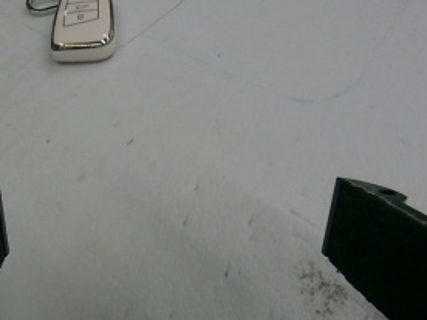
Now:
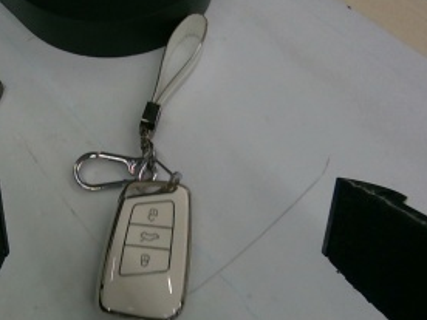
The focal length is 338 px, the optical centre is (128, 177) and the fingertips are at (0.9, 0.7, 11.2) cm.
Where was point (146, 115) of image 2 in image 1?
out of view
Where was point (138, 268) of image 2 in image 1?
[76, 20]
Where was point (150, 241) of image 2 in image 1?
[83, 8]
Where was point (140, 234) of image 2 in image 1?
[75, 6]
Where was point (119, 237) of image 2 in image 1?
[61, 11]
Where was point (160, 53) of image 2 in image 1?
out of view
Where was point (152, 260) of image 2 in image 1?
[85, 16]
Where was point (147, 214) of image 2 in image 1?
out of view
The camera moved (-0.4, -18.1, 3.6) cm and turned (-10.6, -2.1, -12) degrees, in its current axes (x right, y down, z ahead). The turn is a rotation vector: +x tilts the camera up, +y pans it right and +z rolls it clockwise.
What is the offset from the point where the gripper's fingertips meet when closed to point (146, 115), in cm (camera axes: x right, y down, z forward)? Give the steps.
Match in image 1: out of view, so can't triangulate
Estimated depth ≈ 19.3 cm
Right of the camera = (x - centre x) · depth / focal length = (146 - 128) · 19.3 / 338 = 1.0 cm
Down from the camera = (y - centre y) · depth / focal length = (115 - 177) · 19.3 / 338 = -3.5 cm
Offset = (right, down, depth) - fingertips = (1.0, -3.5, 19.3) - (0.9, 0.7, 11.2) = (0.1, -4.2, 8.1) cm
Would closing now pinch that exact spot? no
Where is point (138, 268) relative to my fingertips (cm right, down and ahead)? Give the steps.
Match in image 1: (76, 20)
Lens distortion: small
Corrected for the turn = (76, 20) rotated by (10.6, 2.1, 12) degrees = (128, -70)
Shift in y = -70 - 268 = -338 px
Pixels from centre = -70 - 177 = -247 px
Depth = (focal length · move down - pixels from centre · move ahead) / shift = (338 · (-18.1) - (-247) · 3.6) / (-338) = (-6117.8 - (-889.2)) / (-338) = -5228.6 / (-338) = 15.5 cm
Right of the camera = (x - centre x) · depth / focal length = (138 - 128) · 15.5 / 338 = 0.5 cm
Down from the camera = (y - centre y) · depth / focal length = (268 - 177) · 15.5 / 338 = 4.2 cm
Offset = (right, down, depth) - fingertips = (0.5, 4.2, 15.5) - (0.9, 0.7, 11.2) = (-0.4, 3.5, 4.3) cm
Would closing now pinch that exact spot? no
